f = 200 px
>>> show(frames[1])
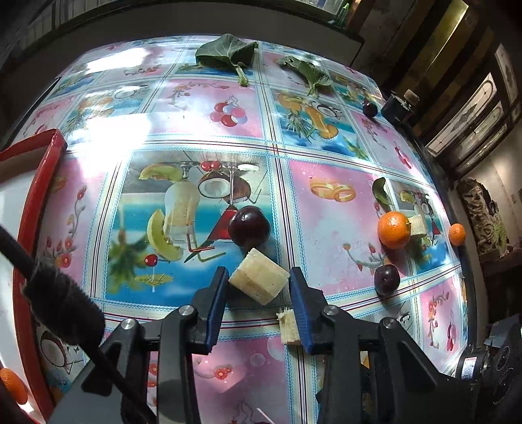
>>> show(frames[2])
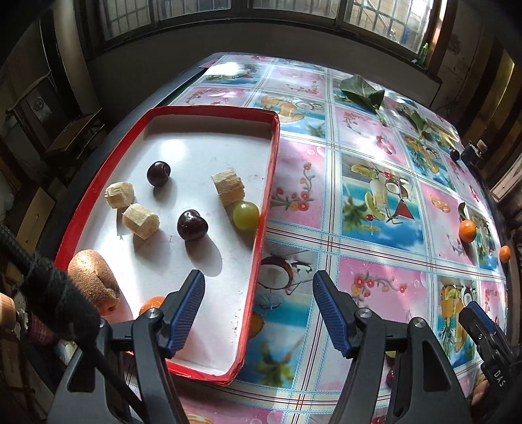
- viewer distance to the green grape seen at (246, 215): 17.3 centimetres
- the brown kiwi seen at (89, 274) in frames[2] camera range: 11.6 centimetres
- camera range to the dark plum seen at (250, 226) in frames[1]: 12.4 centimetres
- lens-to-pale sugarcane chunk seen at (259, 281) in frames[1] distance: 10.7 centimetres
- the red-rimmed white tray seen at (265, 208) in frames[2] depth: 16.5 centimetres
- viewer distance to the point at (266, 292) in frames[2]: 16.1 centimetres
